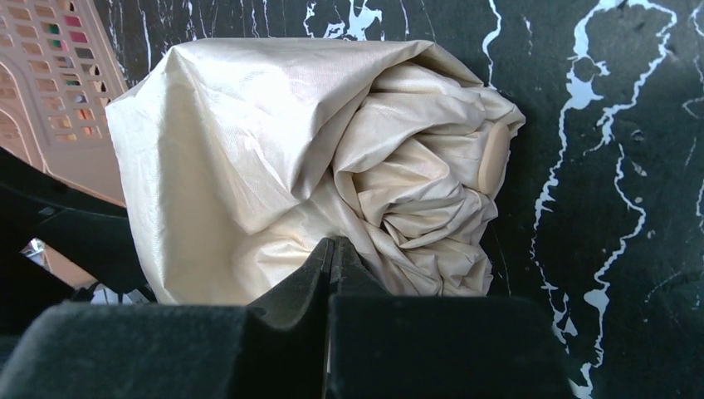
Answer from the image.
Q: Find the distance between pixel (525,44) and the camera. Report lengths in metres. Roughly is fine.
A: Approx. 0.12 m
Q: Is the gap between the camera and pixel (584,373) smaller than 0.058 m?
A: No
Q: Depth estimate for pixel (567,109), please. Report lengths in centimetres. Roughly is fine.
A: Approx. 12 cm
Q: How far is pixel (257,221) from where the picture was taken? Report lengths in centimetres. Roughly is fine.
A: Approx. 14 cm
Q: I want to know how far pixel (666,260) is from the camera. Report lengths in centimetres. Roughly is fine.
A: Approx. 11 cm
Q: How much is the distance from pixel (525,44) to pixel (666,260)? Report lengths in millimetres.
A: Approx. 81 mm
